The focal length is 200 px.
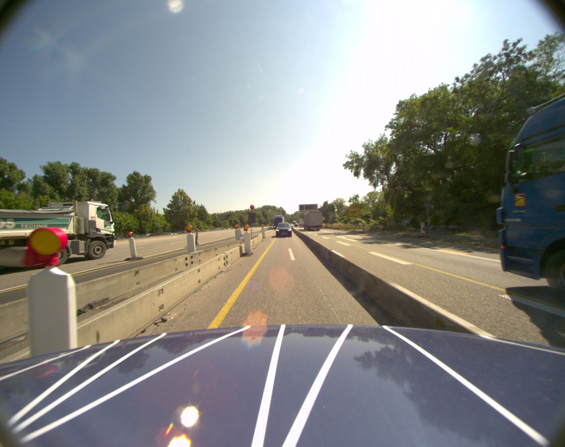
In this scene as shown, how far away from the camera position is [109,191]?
206 feet

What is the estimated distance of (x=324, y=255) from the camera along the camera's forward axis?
27.1 ft

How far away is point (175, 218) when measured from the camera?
52.2 meters

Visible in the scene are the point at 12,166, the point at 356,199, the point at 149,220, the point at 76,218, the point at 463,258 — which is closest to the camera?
the point at 463,258

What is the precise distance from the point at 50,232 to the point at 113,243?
3.13 metres

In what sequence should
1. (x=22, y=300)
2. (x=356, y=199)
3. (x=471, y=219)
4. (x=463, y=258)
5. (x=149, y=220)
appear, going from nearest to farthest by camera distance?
(x=22, y=300) < (x=463, y=258) < (x=471, y=219) < (x=149, y=220) < (x=356, y=199)

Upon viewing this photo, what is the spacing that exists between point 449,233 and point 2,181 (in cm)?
10676

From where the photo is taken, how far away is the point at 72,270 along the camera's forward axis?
30.1 feet

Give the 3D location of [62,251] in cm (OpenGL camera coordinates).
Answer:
(-1074, -127, -965)

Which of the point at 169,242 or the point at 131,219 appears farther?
the point at 131,219

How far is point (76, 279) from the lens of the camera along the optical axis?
7341 mm

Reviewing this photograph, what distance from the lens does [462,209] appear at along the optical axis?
18987 millimetres

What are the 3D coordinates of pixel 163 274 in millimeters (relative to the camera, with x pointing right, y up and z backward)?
(-3532, -1419, -5827)

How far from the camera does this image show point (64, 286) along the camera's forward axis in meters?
6.34

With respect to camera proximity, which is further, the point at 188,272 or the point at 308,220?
the point at 308,220

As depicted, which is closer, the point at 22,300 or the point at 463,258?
the point at 22,300

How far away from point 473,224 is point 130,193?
9176cm

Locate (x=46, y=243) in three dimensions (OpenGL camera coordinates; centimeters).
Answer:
(-1155, -88, -966)

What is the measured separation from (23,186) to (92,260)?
285 ft

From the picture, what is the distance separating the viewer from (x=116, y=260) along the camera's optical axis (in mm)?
11416

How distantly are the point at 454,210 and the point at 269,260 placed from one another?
21.3 m

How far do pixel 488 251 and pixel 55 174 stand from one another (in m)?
83.4

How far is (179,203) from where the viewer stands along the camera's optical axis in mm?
55117
